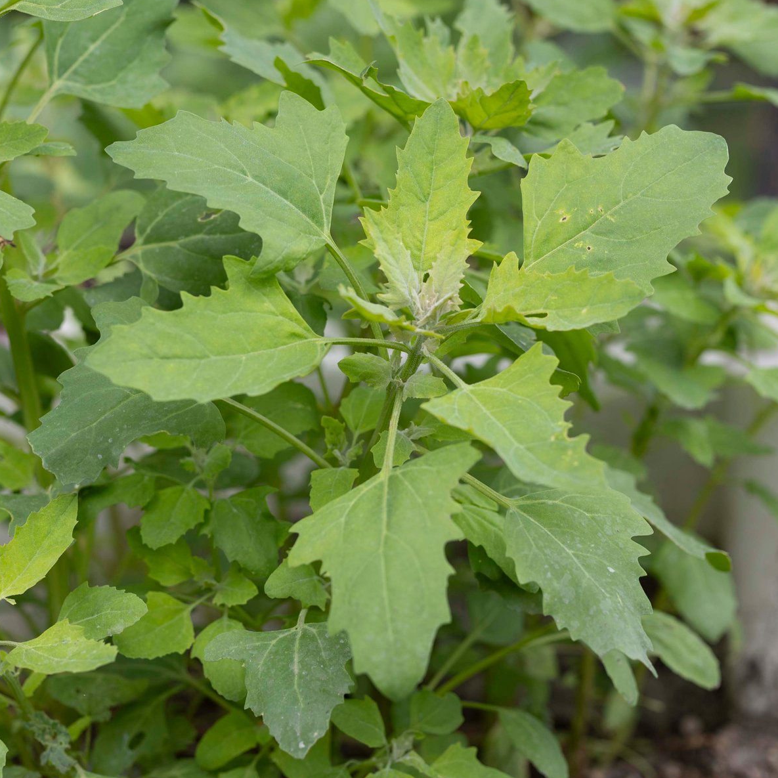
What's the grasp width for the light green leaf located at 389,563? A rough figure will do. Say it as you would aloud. thirty-nine millimetres
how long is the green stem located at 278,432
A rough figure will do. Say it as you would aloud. thirty-eight millimetres
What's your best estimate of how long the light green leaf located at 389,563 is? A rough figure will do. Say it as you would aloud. fifty-six millimetres
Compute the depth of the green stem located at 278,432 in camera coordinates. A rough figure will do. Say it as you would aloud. four hundred fifty-five millimetres
